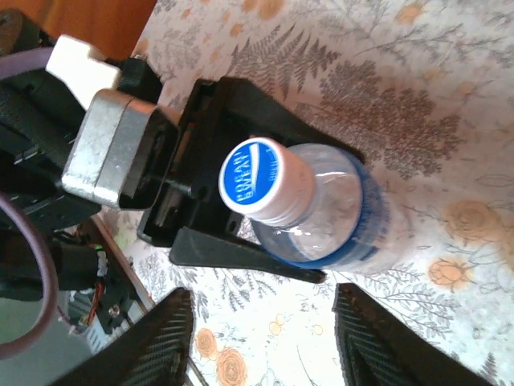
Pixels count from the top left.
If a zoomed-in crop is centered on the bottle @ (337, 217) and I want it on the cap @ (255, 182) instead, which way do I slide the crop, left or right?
Left.
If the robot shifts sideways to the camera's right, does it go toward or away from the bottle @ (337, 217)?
Toward.
